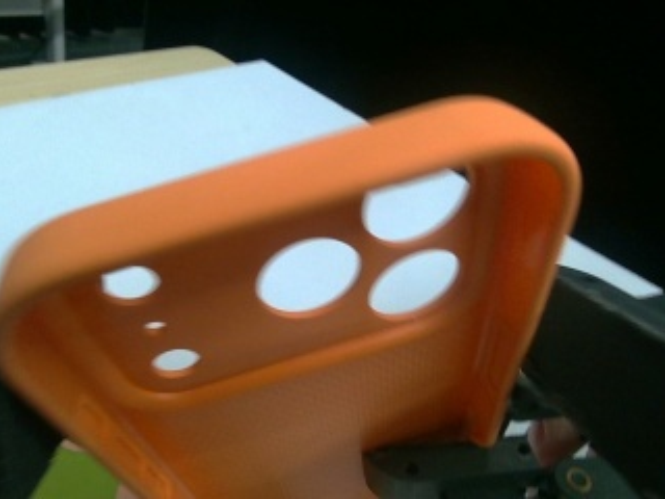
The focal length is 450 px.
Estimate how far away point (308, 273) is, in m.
0.295
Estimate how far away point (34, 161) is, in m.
0.304
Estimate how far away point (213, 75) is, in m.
0.473
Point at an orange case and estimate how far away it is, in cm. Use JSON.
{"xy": [335, 379], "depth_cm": 9.1}
